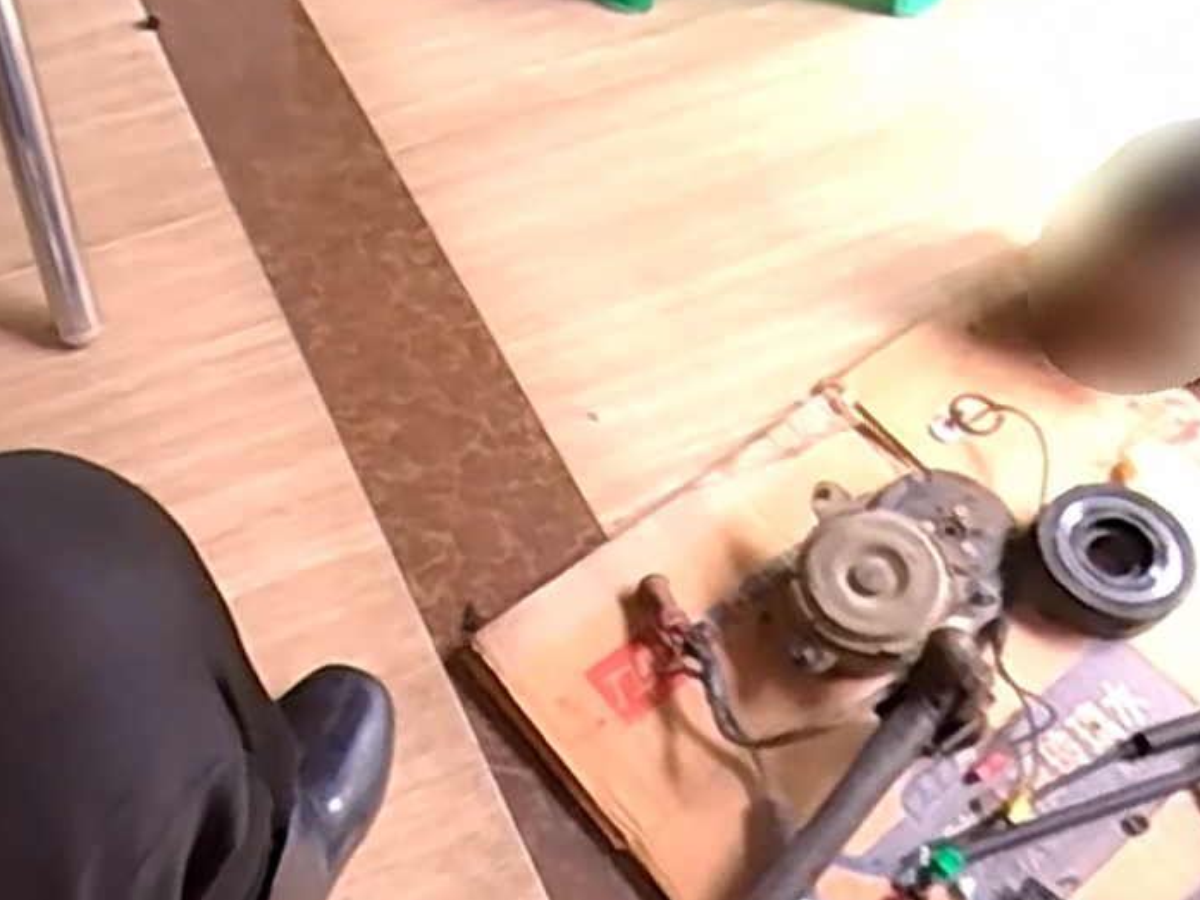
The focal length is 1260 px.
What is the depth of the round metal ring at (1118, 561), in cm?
89.0
